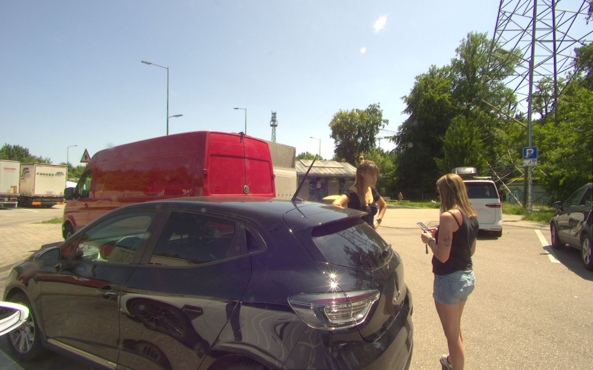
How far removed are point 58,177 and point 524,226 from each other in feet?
118

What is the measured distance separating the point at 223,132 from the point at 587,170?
57.8 feet

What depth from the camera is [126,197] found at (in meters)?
6.24

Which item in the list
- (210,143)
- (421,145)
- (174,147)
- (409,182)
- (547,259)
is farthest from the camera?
(409,182)

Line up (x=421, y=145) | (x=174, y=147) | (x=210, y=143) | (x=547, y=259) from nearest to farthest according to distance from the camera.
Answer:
(x=210, y=143) < (x=174, y=147) < (x=547, y=259) < (x=421, y=145)

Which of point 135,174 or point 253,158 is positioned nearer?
point 253,158

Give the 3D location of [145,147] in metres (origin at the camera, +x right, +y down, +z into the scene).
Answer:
(-3.00, -0.82, 6.03)

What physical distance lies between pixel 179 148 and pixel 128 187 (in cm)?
180

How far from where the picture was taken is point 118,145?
6.74 metres

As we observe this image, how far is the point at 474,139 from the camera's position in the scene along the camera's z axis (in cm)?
3139

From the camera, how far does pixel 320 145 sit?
63.1 m

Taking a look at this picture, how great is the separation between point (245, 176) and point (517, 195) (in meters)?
42.0

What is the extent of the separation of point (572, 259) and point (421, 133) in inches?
1802

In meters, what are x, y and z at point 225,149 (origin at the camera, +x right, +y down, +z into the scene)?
(-1.24, -0.68, 5.20)

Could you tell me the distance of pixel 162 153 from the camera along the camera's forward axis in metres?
5.62

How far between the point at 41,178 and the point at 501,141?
195ft

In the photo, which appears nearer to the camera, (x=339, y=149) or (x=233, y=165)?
(x=233, y=165)

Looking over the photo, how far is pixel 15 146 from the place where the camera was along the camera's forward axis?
67644 mm

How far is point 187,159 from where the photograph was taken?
5.15m

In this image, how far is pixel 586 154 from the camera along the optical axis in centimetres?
1324

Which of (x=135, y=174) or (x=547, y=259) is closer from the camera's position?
(x=135, y=174)

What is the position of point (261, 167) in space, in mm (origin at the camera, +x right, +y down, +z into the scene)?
(-694, -442, 5922)

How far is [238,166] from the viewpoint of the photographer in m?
5.42
